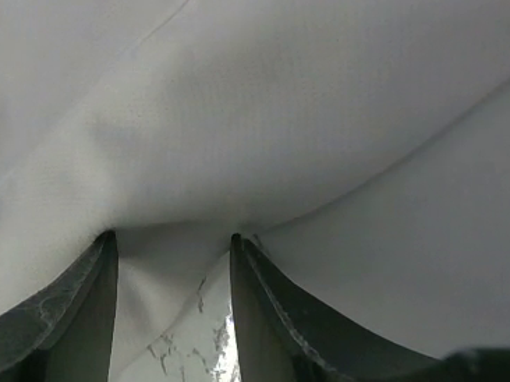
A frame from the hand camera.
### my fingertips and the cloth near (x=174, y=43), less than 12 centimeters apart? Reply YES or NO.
YES.

